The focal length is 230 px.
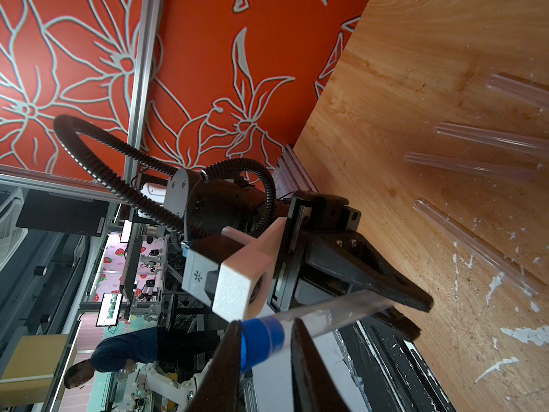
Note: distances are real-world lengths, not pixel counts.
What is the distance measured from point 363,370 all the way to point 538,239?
0.919 feet

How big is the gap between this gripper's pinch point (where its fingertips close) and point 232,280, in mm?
25

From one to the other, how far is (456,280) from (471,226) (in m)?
0.062

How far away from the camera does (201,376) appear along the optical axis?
0.863m

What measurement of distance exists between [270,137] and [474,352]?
1.980 ft

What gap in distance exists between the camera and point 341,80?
51.9cm

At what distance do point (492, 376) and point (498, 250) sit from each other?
4.74 inches

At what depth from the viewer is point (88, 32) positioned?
44.4 centimetres

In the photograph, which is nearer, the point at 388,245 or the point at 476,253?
the point at 476,253

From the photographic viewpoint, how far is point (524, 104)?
0.251 meters

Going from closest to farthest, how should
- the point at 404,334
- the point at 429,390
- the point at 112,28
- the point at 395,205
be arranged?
the point at 404,334
the point at 429,390
the point at 395,205
the point at 112,28

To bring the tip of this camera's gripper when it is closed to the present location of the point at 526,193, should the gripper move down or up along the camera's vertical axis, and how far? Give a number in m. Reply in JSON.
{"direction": "up", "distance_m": 0.061}

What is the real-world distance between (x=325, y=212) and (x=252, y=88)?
0.537 m

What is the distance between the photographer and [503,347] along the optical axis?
0.797 feet

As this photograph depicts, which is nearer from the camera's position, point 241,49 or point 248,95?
point 241,49

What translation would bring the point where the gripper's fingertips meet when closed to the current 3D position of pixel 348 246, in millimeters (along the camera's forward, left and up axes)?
(61, -51, 24)

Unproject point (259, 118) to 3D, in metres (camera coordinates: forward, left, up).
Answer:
(0.657, 0.043, 0.234)

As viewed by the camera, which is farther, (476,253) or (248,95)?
(248,95)

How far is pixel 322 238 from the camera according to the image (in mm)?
148

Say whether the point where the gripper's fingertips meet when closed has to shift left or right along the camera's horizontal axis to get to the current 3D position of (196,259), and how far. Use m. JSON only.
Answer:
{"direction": "left", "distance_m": 0.035}

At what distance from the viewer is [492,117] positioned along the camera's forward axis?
274 millimetres

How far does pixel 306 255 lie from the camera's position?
15.0 cm

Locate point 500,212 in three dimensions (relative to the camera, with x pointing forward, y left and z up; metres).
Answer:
(0.258, -0.246, -0.006)

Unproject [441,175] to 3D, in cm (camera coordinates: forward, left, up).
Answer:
(31.2, -22.2, 3.8)

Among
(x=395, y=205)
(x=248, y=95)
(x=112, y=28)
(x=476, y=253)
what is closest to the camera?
(x=476, y=253)

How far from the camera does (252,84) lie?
59.6cm

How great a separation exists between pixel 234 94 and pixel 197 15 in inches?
6.67
